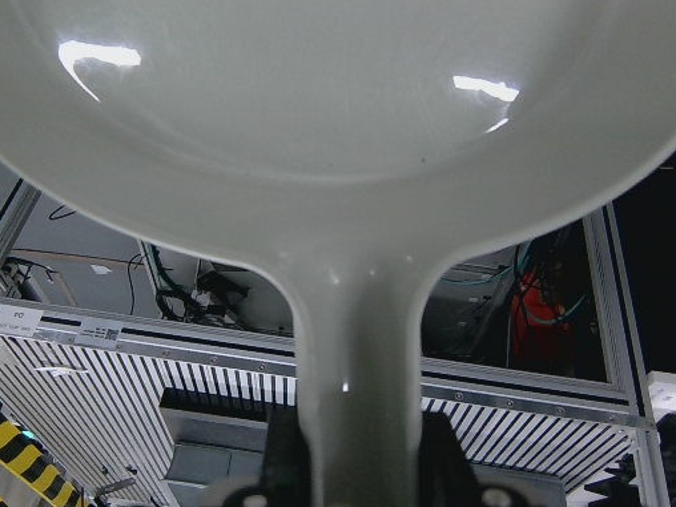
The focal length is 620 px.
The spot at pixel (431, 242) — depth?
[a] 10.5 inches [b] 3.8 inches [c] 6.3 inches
c
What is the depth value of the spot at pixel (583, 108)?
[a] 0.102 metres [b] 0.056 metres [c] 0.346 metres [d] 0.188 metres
d
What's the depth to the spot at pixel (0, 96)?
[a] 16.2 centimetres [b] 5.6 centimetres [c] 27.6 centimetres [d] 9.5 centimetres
a
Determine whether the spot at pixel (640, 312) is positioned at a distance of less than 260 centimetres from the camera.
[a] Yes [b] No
a
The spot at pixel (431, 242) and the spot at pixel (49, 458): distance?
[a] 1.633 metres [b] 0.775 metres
a
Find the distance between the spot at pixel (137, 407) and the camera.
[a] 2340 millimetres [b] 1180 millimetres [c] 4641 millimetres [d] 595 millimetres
b
